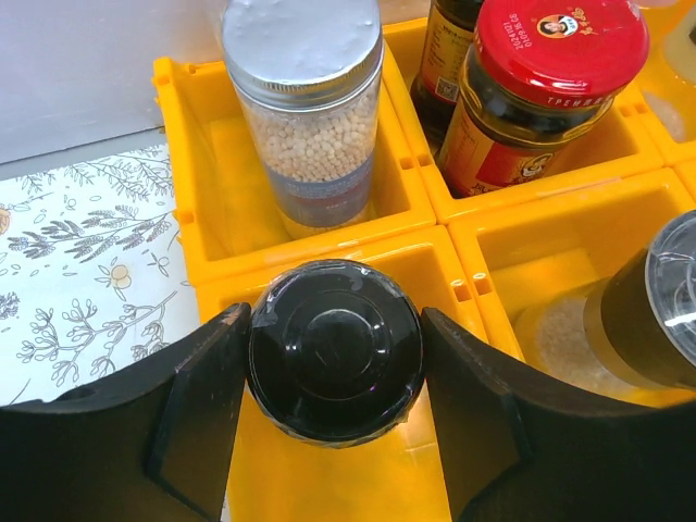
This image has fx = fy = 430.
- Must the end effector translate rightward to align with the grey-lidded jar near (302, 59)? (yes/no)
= no
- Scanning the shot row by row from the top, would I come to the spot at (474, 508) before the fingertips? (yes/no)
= no
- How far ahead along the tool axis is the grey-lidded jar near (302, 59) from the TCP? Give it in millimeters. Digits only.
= 62
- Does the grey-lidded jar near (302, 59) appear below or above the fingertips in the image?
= above
